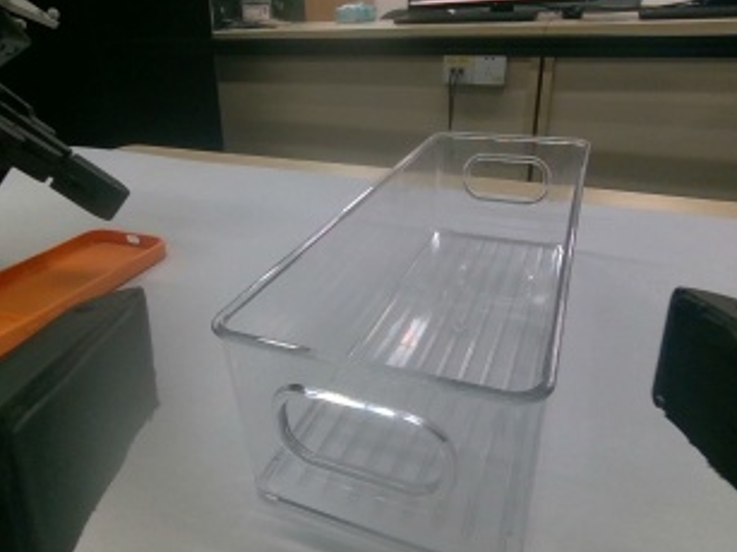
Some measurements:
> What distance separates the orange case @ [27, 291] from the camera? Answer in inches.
12.9 in
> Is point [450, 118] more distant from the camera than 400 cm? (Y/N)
N
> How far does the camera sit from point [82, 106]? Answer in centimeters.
129.3 cm
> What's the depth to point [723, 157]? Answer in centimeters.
135.2 cm
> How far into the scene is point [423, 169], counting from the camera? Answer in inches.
13.0 in
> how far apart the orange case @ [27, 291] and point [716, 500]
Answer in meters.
0.374 m
